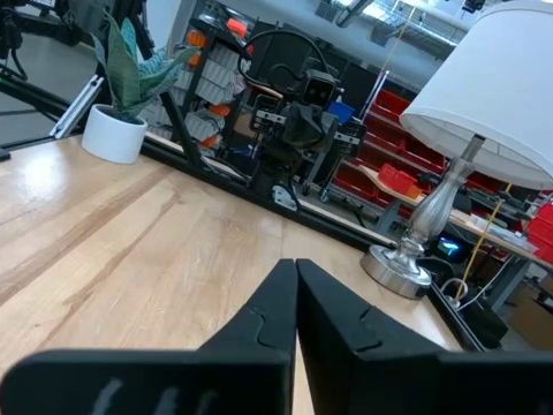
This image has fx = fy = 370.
> Estimate the distance between the camera and pixel (207, 100). Round it. Spell it out.
Two hundred sixty-three centimetres
> Let me know the depth of pixel (427, 322). Round it. Spell it out.
Sixty centimetres
> how far away is pixel (322, 25) from the camera in this shot
Round it. Spell it out.
Four hundred thirty-two centimetres
> Need to know if pixel (353, 27) is further from the camera than pixel (42, 299). True or false?
True
> How much distance separates the camera from pixel (425, 316)? Round it. Spell it out.
Sixty-two centimetres
